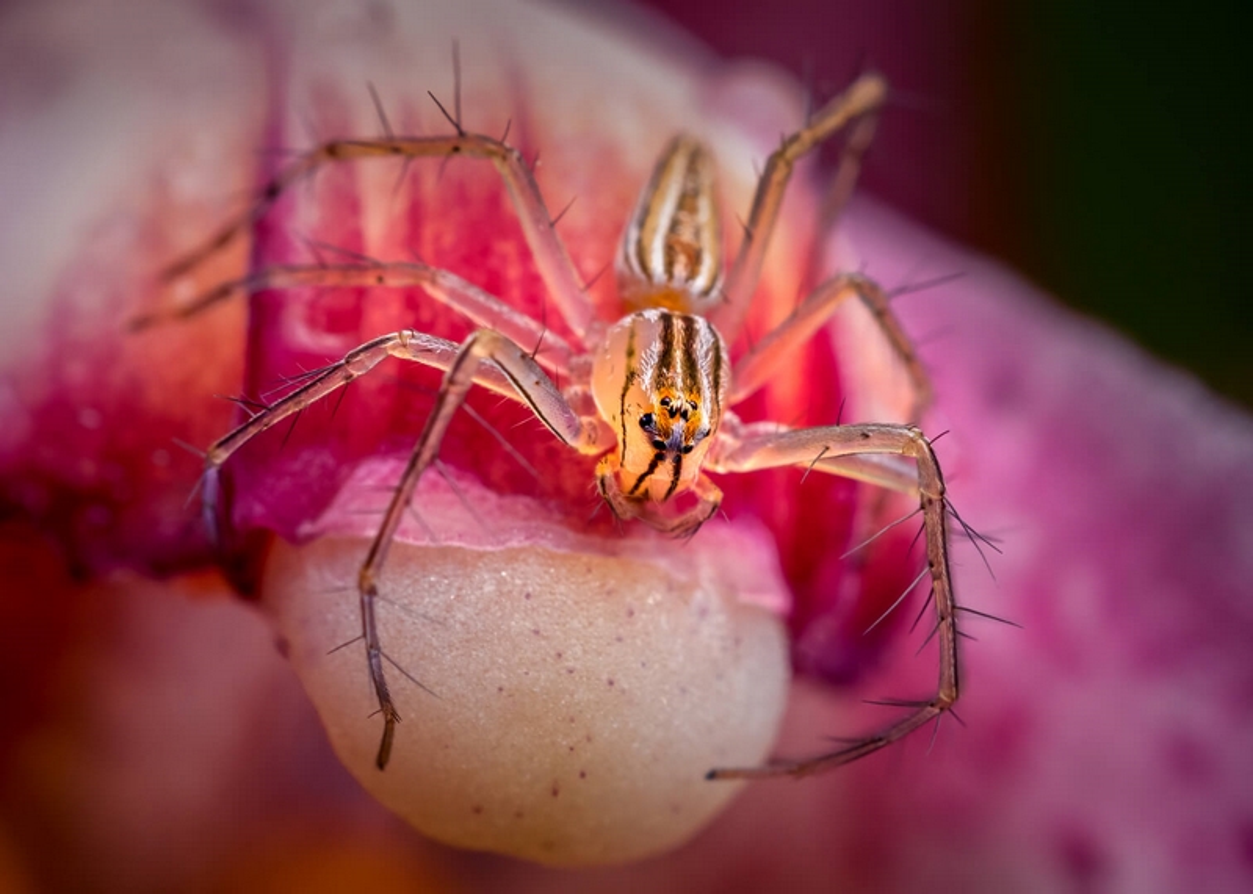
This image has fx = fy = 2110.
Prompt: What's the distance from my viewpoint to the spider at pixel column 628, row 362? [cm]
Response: Its depth is about 3.3cm.

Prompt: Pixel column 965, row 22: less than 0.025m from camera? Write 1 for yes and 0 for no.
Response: 0

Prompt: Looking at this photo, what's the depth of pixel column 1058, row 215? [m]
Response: Its depth is about 0.042m.

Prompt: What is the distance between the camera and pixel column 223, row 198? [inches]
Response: I'd estimate 1.2in.

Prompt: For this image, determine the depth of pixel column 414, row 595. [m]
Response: Around 0.027m.

